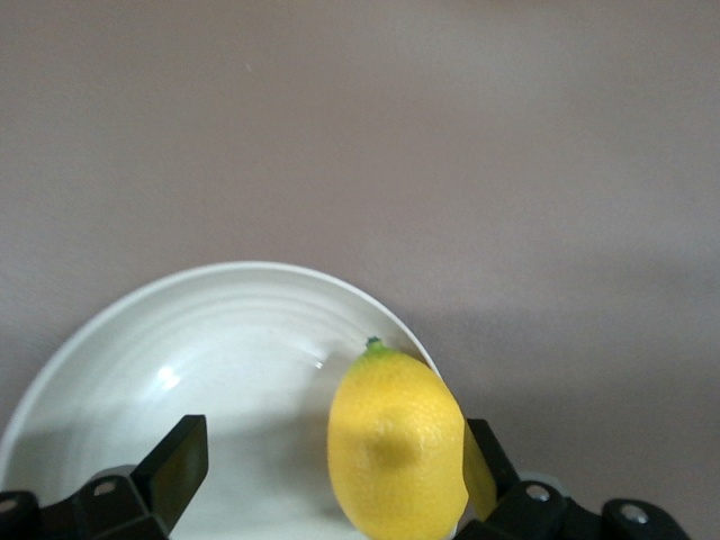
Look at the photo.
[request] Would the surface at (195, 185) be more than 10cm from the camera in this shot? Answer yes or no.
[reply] Yes.
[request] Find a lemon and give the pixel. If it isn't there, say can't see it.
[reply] (396, 451)
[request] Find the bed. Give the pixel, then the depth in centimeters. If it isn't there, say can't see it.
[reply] can't see it
